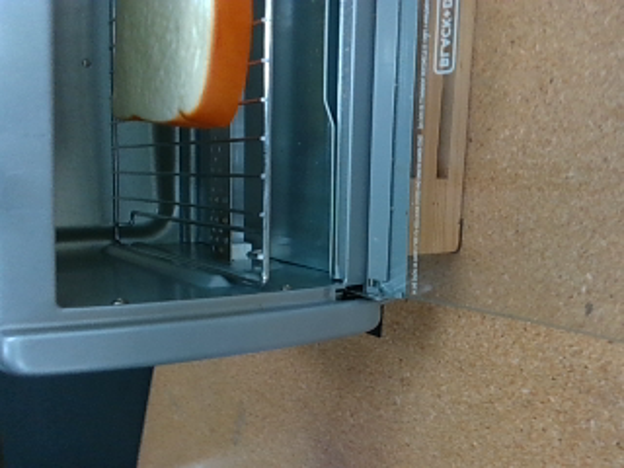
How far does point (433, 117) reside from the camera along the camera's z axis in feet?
1.097

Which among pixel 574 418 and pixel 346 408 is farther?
pixel 346 408

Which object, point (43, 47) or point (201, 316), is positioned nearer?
point (43, 47)

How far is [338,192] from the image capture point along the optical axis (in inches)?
12.39

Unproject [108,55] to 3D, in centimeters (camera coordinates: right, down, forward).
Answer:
(-16.3, -13.5, 45.6)

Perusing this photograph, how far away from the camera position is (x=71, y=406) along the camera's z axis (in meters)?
0.760

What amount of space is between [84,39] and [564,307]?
379 mm

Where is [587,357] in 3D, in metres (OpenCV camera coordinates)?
(0.132, 0.062, 0.299)

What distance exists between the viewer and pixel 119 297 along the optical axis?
0.271m

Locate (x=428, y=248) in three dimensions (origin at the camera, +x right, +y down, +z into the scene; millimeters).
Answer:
(61, 9, 343)

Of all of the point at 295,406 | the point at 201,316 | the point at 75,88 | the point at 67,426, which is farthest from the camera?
the point at 67,426

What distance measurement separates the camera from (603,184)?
290 millimetres

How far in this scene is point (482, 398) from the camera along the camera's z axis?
35.1cm

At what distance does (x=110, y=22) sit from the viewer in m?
0.454

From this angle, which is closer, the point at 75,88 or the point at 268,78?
the point at 268,78

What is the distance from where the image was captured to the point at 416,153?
298mm

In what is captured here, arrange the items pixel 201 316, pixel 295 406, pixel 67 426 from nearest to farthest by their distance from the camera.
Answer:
1. pixel 201 316
2. pixel 295 406
3. pixel 67 426

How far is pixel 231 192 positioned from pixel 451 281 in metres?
0.151

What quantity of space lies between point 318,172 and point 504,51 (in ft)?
0.401

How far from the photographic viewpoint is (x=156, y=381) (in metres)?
0.755

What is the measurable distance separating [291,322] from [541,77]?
182 millimetres

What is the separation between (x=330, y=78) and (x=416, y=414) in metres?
0.224

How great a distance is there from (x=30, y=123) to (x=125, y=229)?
0.233 meters
